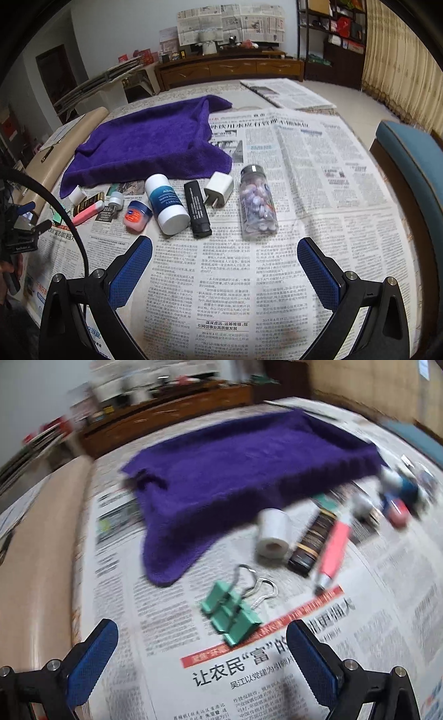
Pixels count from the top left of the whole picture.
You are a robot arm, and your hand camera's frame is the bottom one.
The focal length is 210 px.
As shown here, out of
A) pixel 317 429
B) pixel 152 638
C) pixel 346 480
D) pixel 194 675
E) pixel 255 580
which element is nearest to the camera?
pixel 194 675

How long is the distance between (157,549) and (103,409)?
84.96 inches

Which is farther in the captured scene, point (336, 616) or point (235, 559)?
point (235, 559)

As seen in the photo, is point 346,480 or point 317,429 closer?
point 346,480

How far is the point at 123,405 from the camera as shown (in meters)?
1.573

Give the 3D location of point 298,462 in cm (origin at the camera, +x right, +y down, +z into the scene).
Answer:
(11.4, -11.5, 27.2)

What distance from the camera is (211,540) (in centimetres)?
19.9

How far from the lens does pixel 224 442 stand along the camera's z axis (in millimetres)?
343

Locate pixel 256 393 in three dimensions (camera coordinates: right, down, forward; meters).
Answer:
(0.425, -1.656, 1.865)

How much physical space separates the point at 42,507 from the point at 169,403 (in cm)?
190.6

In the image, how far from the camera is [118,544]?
21.9 centimetres

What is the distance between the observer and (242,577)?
6.63 inches

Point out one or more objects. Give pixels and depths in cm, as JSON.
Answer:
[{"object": "pink marker", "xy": [332, 551], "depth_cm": 15.6}, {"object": "purple towel", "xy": [238, 475], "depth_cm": 26.3}, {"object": "green binder clips", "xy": [231, 615], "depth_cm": 13.2}, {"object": "dark tube", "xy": [311, 545], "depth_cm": 16.4}, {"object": "white roll", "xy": [273, 534], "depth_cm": 15.5}, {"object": "newspaper", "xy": [272, 698], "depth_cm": 10.3}]

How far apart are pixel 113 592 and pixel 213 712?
0.142 metres

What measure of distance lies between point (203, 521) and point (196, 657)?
0.118 meters

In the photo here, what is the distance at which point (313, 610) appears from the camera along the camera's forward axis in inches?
5.52

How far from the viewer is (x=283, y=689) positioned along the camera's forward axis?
0.106 meters

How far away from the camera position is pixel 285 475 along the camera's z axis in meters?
0.196
